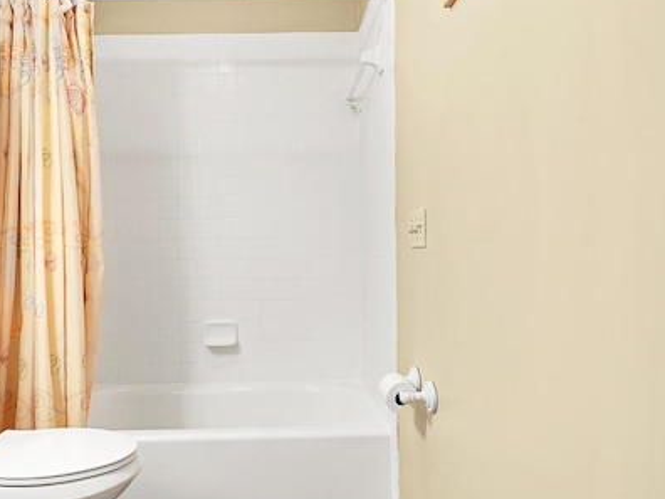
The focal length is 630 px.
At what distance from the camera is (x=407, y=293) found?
2048 mm

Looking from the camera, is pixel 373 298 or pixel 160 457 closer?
pixel 160 457

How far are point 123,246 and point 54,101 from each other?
103 centimetres

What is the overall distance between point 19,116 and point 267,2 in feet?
4.83

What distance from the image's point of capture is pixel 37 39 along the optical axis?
222cm

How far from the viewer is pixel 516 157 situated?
1.11m

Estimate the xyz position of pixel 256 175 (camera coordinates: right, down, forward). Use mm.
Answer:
(-390, -374, 3191)

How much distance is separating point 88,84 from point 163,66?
919mm

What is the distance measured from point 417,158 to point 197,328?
5.54 ft

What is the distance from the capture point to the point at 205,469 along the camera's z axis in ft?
7.42

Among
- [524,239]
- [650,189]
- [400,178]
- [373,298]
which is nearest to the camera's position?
[650,189]

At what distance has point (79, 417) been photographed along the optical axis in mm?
2154

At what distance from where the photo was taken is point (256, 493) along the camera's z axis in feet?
7.48

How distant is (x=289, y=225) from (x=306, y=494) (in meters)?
1.36

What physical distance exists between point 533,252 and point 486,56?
43 centimetres

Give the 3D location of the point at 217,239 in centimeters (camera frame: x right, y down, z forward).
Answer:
(-58, -5, 316)

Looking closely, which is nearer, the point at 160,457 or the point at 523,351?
the point at 523,351

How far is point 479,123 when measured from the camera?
1301mm

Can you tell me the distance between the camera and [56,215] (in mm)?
2175

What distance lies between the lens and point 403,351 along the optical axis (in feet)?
6.93

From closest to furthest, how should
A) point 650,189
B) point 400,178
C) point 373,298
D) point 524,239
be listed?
point 650,189
point 524,239
point 400,178
point 373,298

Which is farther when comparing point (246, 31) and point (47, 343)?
point (246, 31)

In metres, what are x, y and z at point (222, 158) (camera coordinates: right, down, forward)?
(-0.56, -0.46, 3.17)
